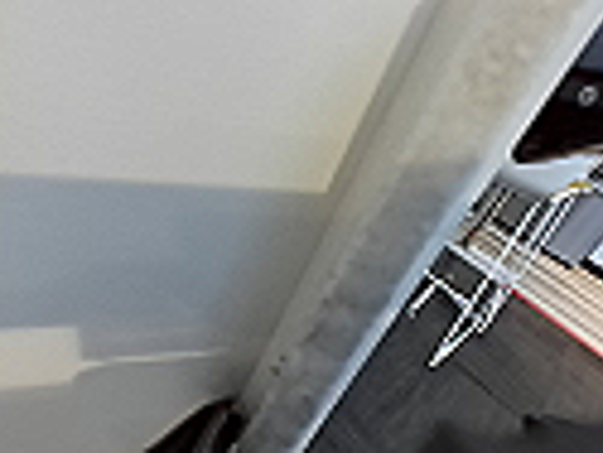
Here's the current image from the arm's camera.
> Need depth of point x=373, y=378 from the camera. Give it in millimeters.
~1614 millimeters
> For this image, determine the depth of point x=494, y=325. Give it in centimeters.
~234.0 centimeters
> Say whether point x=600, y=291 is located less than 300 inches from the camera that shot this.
yes
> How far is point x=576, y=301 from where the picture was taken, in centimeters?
~294.4 centimeters
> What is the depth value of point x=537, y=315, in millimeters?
~2709 millimeters
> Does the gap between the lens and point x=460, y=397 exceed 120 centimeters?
yes
